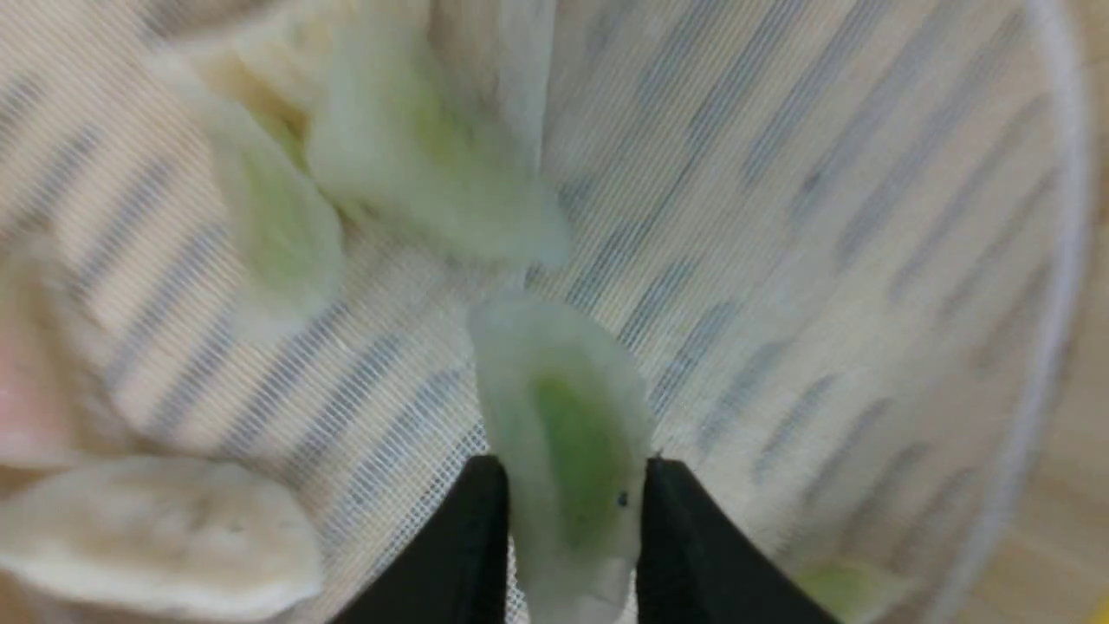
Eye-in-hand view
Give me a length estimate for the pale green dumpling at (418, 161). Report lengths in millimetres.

44

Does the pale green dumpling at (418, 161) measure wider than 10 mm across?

yes

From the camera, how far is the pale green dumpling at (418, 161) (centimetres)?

13.5

